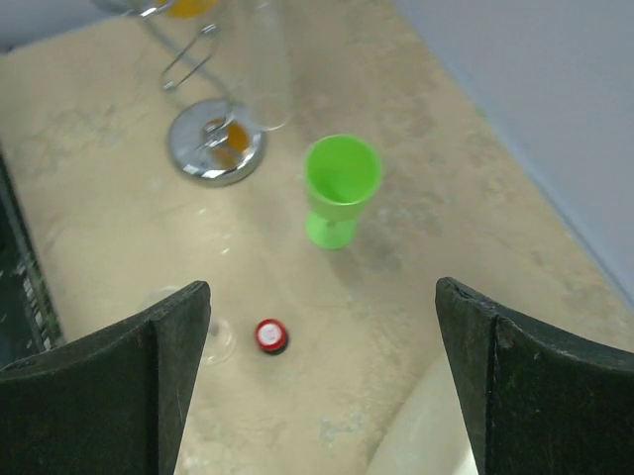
object width the red cap:
4 centimetres
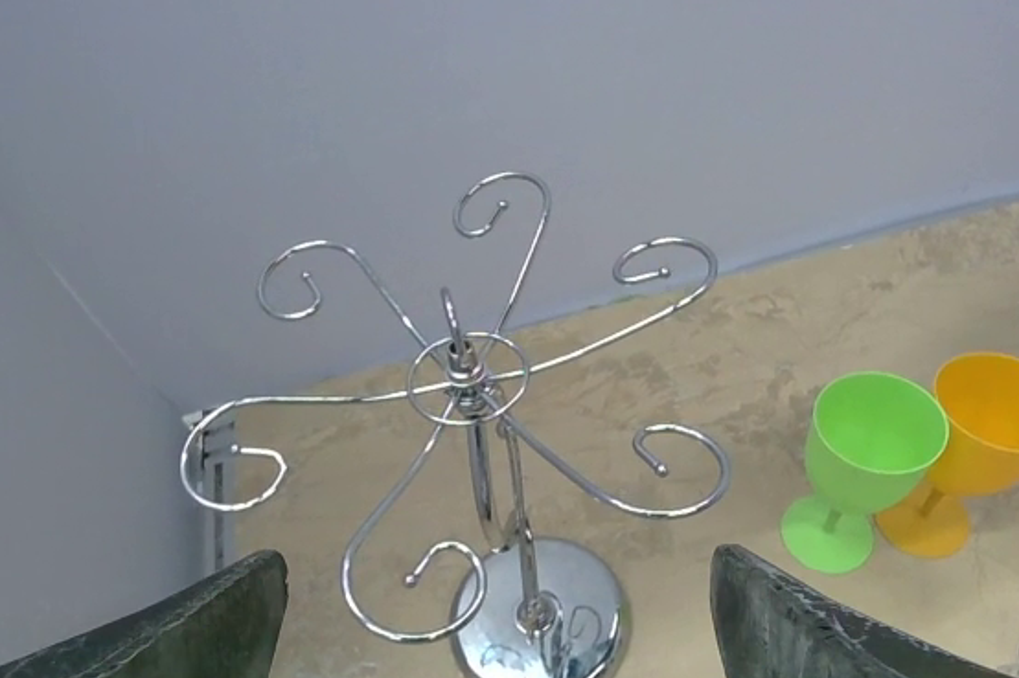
object width the green plastic goblet:
7 centimetres
